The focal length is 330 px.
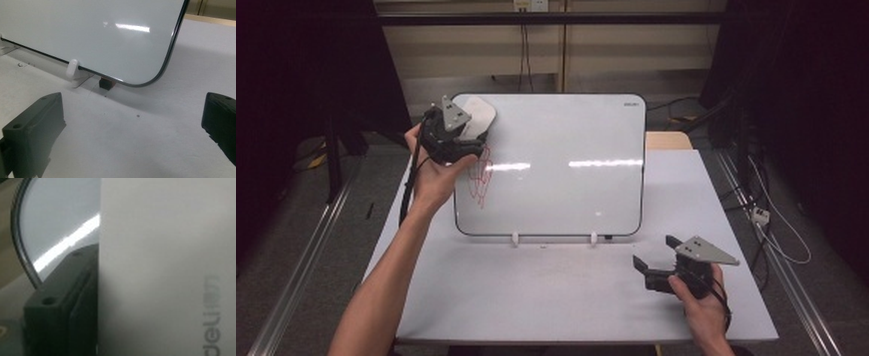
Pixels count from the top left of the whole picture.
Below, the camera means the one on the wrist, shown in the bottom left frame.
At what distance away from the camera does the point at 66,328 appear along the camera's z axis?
0.07 metres

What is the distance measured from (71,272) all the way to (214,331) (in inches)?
1.60

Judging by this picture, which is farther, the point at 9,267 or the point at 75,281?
the point at 9,267

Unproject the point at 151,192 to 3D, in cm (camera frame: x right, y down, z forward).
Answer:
(0.9, -2.1, 8.9)

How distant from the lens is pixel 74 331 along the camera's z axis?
7.7 centimetres

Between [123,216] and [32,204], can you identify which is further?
[32,204]

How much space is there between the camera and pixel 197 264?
0.09 metres

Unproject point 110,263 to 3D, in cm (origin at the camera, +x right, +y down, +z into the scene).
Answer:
(-0.2, -0.1, 8.9)

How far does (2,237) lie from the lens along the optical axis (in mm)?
1411

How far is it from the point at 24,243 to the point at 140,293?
52 millimetres

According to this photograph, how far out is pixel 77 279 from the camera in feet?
0.27

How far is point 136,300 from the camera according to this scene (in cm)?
8.8

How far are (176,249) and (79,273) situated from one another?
2.6 cm

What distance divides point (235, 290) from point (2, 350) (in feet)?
0.19

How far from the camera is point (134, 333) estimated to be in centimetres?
8.7

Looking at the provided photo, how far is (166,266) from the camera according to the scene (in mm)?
87

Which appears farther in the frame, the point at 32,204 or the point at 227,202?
the point at 32,204

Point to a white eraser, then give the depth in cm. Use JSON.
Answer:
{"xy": [203, 254], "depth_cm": 8.6}
